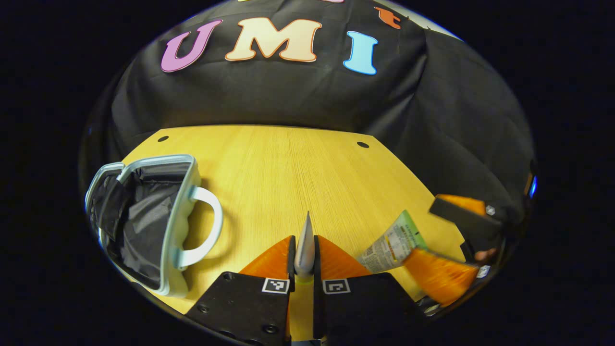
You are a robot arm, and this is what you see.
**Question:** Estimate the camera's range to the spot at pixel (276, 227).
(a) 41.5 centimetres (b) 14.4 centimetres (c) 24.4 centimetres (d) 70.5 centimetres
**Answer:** (c)

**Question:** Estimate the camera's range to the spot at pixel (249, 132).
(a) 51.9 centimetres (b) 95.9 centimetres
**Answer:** (a)

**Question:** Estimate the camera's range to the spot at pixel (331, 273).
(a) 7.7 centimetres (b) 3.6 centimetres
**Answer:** (a)

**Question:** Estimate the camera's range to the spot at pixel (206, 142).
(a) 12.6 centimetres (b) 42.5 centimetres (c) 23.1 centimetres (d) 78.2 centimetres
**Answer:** (b)

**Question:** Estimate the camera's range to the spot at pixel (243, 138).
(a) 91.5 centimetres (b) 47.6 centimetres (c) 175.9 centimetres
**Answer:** (b)

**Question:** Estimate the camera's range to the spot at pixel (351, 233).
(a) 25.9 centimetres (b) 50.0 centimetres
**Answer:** (a)

